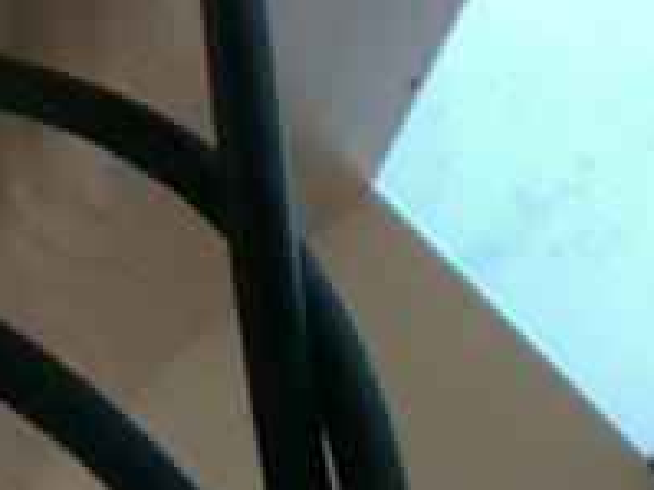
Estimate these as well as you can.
farther from camera: the spot at pixel 386,156 than the spot at pixel 100,360?
yep
In this image, is the spot at pixel 619,399 over 200 cm away from the camera?
nope
Less than 62 cm between the lens and the spot at pixel 527,448?
nope
How far away does the spot at pixel 501,475 sit from the point where this was shot? Roughly is fine.
Roughly 88 cm.
which is nearer, the spot at pixel 142,245 or the spot at pixel 422,225
The spot at pixel 142,245, by the look of it.
